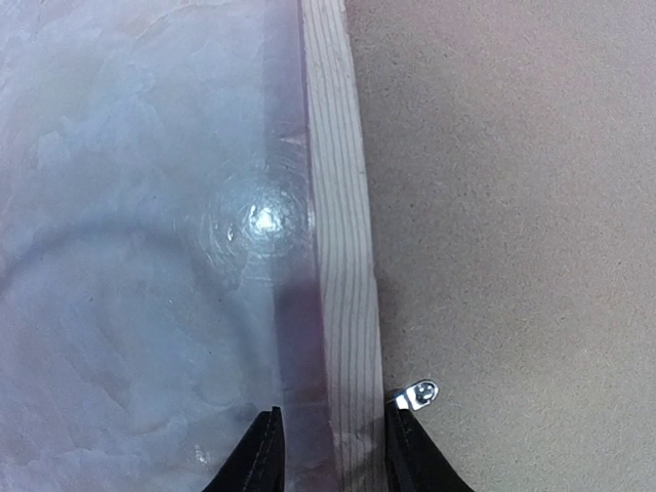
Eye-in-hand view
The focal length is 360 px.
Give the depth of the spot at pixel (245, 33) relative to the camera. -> ~11.4 centimetres
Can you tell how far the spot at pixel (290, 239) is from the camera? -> ~10.9 centimetres
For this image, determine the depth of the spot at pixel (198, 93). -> ~11.1 centimetres
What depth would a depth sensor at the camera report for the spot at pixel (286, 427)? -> ~10.3 centimetres
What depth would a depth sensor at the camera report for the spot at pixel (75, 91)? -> ~10.7 centimetres
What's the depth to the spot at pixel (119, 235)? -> ~10.4 centimetres
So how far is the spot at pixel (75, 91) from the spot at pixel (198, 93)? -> ~5.4 centimetres
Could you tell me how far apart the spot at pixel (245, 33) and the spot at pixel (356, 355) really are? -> ~11.6 centimetres
